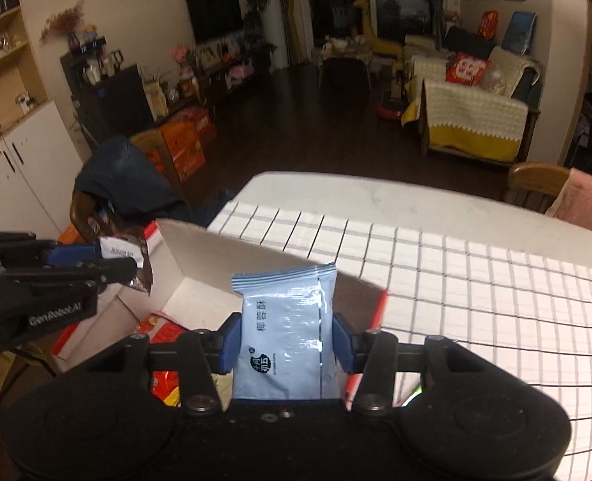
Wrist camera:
Camera distance of the pale blue foil snack pouch @ (286,332) (centimeters)? Digits only.
Answer: 12.9
Guess how far point (175,99) is from the lens. Give it in centimeters. Digits only.
Answer: 228.7
Tell me the distance from the camera to point (426,38). Give it in centimeters. Digits only.
Answer: 317.5
Report the point-to-point distance between the pale blue foil snack pouch @ (286,332) and point (215,201). Give it in centimeters. Digits only.
Answer: 85.3
Does point (264,285) appear closer to the camera than point (215,201) in this picture? Answer yes or no.
Answer: yes
